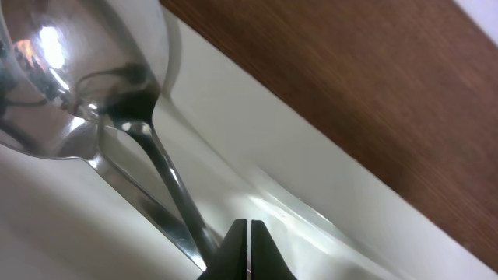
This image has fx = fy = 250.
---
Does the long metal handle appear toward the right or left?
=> left
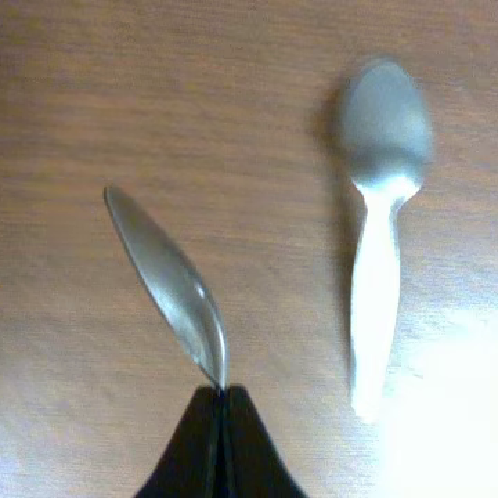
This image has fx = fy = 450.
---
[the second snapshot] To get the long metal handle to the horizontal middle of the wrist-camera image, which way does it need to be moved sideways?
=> left
